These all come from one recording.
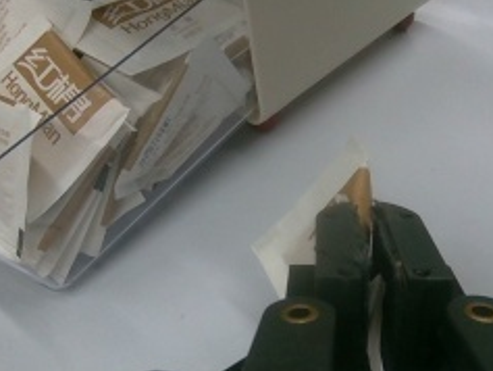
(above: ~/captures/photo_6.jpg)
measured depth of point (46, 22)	18.7 centimetres.
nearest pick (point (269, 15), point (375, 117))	Point (269, 15).
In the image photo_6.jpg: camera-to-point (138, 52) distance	17.9 centimetres.
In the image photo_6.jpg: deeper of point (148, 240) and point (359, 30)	Point (359, 30).
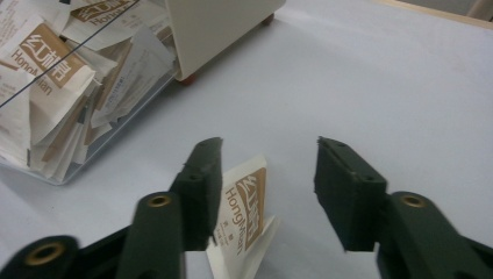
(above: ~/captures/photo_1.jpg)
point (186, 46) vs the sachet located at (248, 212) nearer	The sachet located at (248, 212).
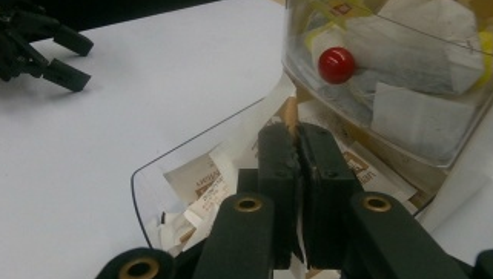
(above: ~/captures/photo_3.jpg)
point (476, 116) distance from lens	12.9 centimetres.
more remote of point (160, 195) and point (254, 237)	Point (160, 195).
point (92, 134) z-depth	31.8 centimetres.
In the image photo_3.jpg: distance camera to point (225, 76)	39.6 centimetres.
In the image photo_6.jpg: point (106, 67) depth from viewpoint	18.3 centimetres.
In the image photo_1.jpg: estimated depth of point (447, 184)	15.5 centimetres.
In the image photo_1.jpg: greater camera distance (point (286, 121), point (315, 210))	Point (286, 121).
